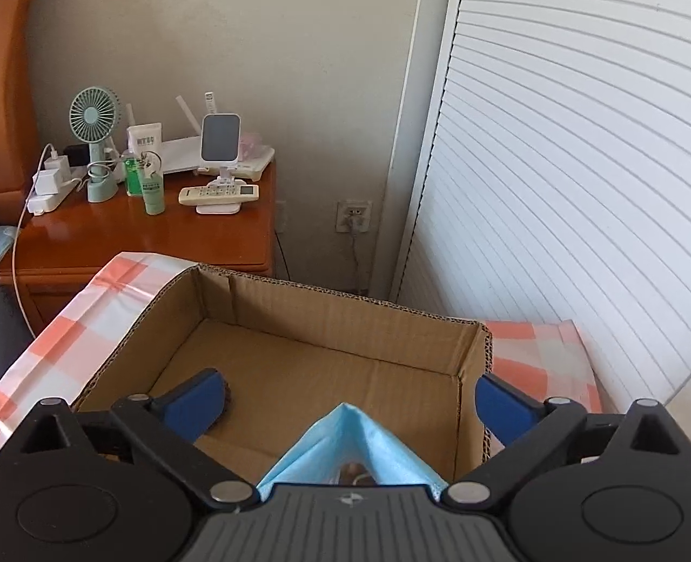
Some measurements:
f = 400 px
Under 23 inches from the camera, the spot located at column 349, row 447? Yes
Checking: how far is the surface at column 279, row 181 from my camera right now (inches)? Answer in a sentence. Its depth is about 36.4 inches.
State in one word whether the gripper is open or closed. Open
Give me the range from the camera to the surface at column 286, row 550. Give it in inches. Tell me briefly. Depth: 1.7 inches.
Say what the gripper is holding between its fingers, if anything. Nothing
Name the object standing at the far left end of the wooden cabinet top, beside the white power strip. A small green fan
